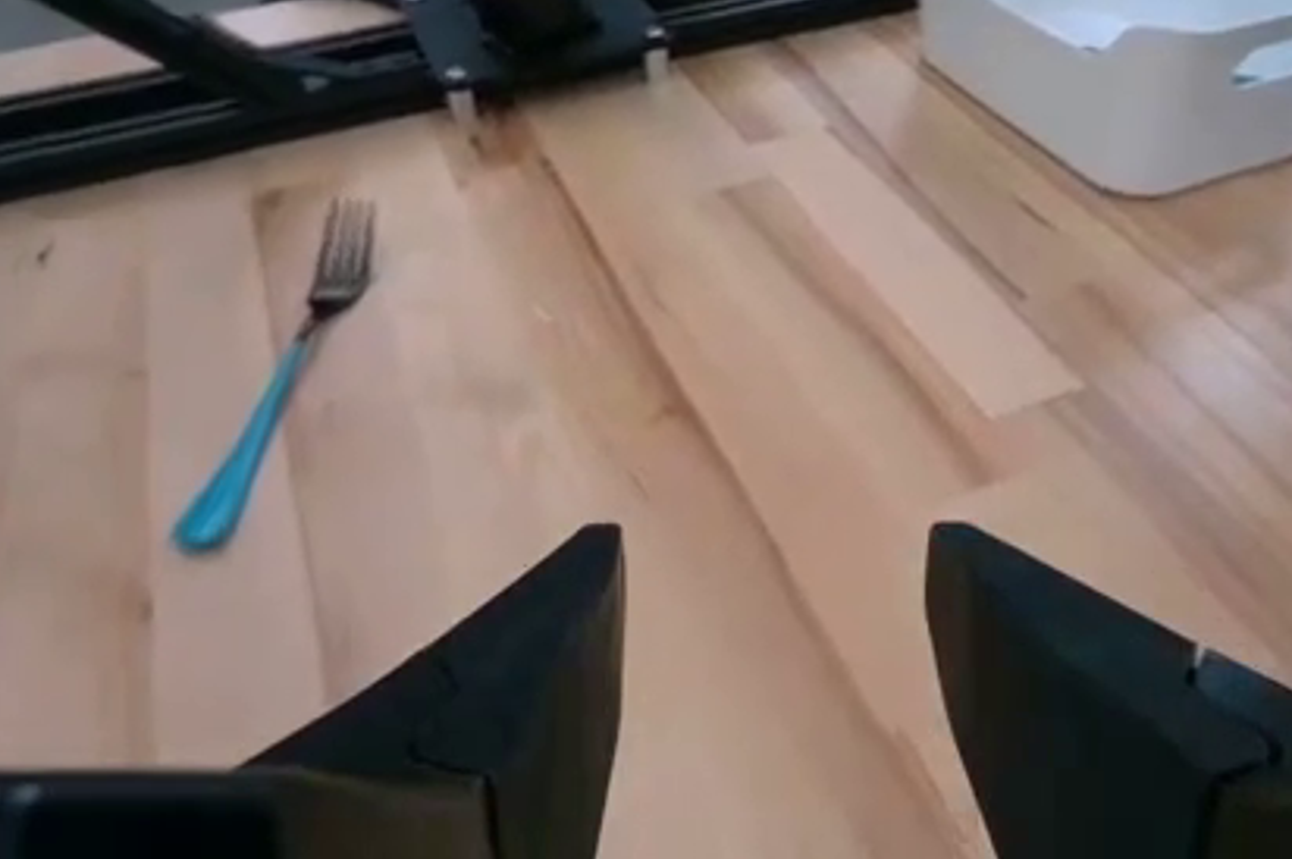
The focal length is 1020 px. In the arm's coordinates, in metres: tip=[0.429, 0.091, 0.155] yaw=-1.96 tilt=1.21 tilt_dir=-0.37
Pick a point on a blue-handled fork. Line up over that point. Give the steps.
Blue-handled fork: pixel (211, 518)
Going straight down, the gripper lands: below the image
Error right in the image ≈ -0.176 m
Error up in the image ≈ 0.148 m
Image right, in the arm's axes = (cos(yaw), sin(yaw)) = (cos(-1.96), sin(-1.96)) = (-0.379, -0.925)
Image up, in the arm's axes = (-sin(yaw), cos(yaw)) = (0.925, -0.379)
Move = error right × image right + error up × image up = -0.176 × (-0.379, -0.925) + 0.148 × (0.925, -0.379) = (0.204, 0.107) m
Target = tip + move = (0.429, 0.091) + (0.204, 0.107) = (0.633, 0.198) m
Length of the move = √(0.204² + 0.107²) = 0.230 m
Lined up before moving (within 0.02 m)? 0.230 ≥ 0.02, so no
